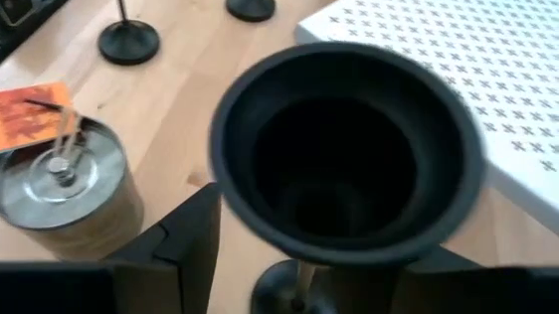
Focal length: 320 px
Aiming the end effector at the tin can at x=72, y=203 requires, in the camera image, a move down.
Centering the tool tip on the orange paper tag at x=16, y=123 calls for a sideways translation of 14.0 cm left.
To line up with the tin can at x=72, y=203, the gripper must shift left.
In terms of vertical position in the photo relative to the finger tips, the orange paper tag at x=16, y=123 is further up.
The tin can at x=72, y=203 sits 17.7 cm from the camera.
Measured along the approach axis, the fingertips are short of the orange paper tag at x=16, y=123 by 8.1 cm.
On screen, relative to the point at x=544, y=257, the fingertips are higher.
